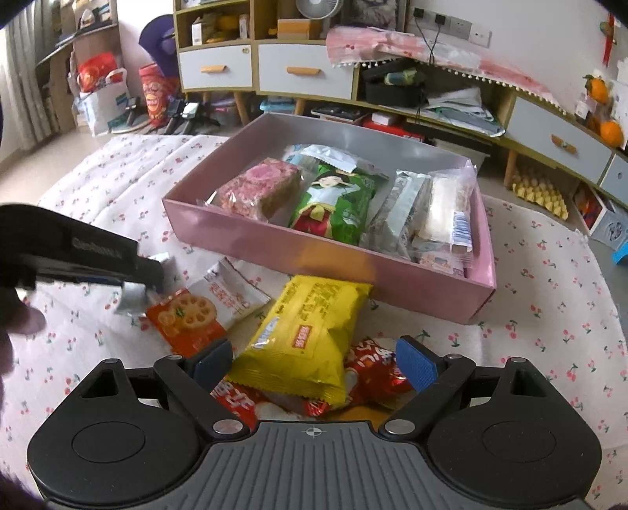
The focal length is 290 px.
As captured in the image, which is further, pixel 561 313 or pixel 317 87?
pixel 317 87

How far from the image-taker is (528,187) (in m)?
0.88

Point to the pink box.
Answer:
(274, 243)

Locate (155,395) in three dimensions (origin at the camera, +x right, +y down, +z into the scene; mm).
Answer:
(-50, 39, 76)

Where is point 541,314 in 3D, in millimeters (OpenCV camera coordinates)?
(194, 38, 195)

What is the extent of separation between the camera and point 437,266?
0.667 ft

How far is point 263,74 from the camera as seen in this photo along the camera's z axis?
879 mm

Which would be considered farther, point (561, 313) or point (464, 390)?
point (561, 313)

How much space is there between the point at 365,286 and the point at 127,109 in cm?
173.1

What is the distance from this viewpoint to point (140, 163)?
0.33m

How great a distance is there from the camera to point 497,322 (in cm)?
19.1

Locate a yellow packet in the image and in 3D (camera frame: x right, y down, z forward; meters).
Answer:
(310, 314), at (-0.003, 0.023, 0.153)

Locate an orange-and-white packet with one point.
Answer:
(196, 314)

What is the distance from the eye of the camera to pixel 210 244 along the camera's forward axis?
21.4 cm

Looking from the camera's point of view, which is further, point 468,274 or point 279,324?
point 468,274

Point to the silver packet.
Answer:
(132, 303)

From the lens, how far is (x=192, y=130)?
106.1 cm

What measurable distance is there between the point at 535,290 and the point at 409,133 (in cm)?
84.8

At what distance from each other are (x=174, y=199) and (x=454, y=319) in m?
0.23

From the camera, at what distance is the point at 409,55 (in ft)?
2.27

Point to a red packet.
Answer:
[373,369]

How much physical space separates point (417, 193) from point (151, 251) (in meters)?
0.23
